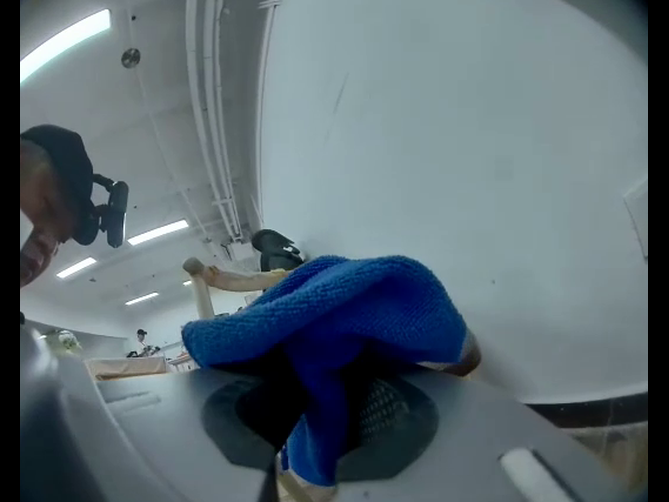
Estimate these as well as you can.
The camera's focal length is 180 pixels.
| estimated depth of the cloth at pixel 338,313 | 0.08 m |
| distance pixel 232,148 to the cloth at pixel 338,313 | 3.49 m |
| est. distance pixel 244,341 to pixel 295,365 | 0.03 m |
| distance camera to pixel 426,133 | 0.33 m |
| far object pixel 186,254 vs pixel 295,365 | Pixel 186,254 |
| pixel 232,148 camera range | 2.55 m |
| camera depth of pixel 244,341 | 0.06 m |
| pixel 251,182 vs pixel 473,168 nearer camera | Pixel 473,168 |
